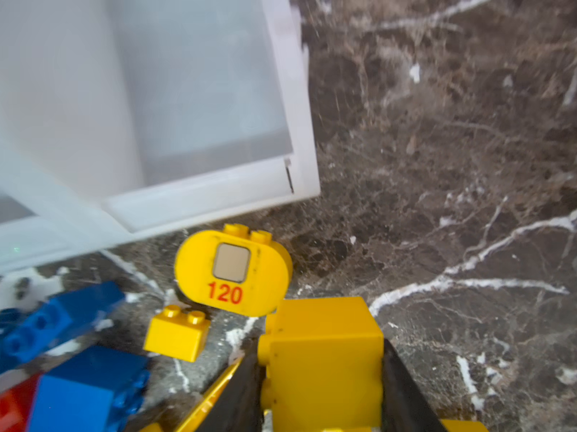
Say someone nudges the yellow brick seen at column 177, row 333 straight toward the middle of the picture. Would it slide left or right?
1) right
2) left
1
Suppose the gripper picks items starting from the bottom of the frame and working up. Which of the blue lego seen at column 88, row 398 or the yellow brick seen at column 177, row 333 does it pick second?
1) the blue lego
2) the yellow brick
2
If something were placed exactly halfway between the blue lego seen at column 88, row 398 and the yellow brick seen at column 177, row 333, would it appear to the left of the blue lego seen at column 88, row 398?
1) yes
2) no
2
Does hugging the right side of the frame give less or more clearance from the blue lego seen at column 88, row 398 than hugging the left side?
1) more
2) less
1
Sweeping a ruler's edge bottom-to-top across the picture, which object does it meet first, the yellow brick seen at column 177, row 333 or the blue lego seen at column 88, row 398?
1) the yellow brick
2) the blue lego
2
